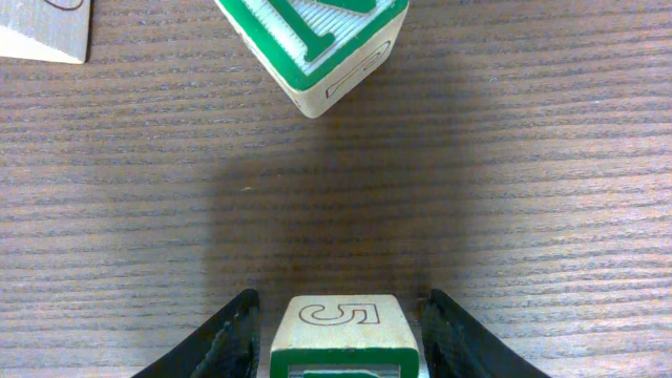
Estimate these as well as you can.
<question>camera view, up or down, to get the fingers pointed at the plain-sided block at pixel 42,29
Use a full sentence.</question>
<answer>To face the plain-sided block at pixel 42,29 head-on, the arm should shift in its camera frame up.</answer>
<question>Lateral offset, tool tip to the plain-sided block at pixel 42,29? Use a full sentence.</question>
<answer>The off-center distance of the plain-sided block at pixel 42,29 from the gripper centerline is 69 millimeters left.</answer>
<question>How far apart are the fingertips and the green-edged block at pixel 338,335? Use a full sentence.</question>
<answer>The green-edged block at pixel 338,335 is located 24 millimeters from the end effector's fingertips.</answer>
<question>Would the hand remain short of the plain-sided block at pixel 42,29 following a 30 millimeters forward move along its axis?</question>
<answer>no</answer>
